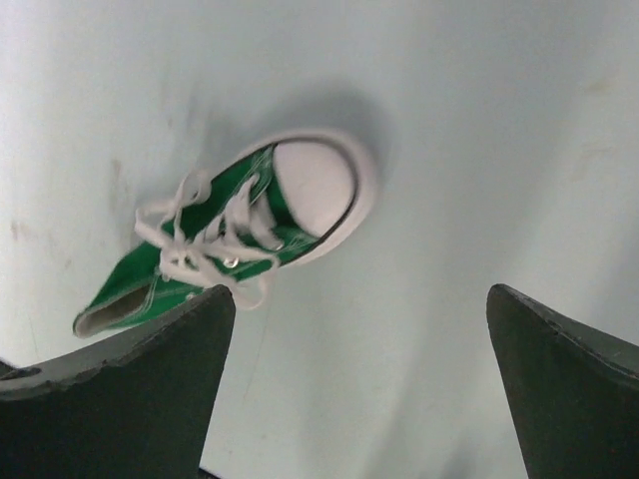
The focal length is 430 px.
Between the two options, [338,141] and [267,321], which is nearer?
[338,141]

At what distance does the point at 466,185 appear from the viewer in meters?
0.296

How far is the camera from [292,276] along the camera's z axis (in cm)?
36.2

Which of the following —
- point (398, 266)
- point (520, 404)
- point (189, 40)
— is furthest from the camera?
point (189, 40)

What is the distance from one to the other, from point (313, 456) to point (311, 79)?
325mm

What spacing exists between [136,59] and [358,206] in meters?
0.230

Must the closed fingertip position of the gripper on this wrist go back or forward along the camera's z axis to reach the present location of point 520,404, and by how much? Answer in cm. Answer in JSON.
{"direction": "back", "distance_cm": 3.6}

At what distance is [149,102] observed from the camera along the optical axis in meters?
0.377

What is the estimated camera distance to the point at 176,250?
0.310 m

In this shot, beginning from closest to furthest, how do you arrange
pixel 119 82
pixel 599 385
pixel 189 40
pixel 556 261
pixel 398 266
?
pixel 599 385 → pixel 556 261 → pixel 398 266 → pixel 189 40 → pixel 119 82

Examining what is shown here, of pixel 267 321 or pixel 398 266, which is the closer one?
pixel 398 266

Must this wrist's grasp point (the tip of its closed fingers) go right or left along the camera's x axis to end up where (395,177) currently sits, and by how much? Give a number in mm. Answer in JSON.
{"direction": "right", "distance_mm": 43}

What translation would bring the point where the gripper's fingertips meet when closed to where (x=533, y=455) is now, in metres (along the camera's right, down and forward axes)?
(0.041, 0.037, -0.044)

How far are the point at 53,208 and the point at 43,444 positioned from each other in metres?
0.440

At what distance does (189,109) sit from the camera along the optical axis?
36.5 centimetres

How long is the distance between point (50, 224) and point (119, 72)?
0.172 m

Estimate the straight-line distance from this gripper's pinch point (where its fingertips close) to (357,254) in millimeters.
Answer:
189

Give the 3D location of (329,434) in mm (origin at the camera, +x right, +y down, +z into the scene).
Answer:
(10, 173, 380)

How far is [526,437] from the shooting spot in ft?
0.356

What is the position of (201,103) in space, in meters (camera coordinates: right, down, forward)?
(-0.095, -0.111, 0.360)

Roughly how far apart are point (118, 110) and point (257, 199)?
0.594 feet

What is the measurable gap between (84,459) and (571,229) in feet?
0.966

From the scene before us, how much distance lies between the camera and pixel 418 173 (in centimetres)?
30.7

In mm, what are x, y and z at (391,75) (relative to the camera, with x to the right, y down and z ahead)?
(51, -116, 300)

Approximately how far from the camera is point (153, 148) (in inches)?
15.18

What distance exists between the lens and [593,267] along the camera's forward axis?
0.904 ft

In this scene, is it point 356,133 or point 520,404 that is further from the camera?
point 356,133
